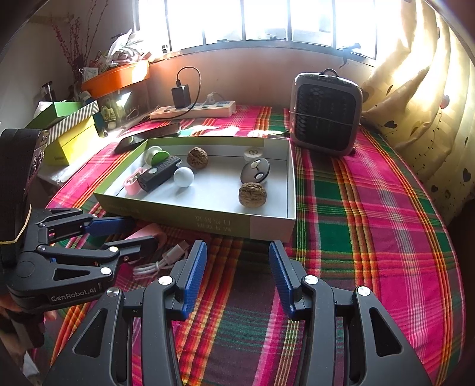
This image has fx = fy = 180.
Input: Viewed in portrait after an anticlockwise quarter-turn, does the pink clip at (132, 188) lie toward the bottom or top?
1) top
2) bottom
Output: 2) bottom
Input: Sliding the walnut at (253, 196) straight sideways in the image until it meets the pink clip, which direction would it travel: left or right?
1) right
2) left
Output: 2) left
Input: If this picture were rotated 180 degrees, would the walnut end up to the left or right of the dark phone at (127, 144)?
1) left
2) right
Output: 1) left
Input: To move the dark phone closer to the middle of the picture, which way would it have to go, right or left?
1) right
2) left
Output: 1) right
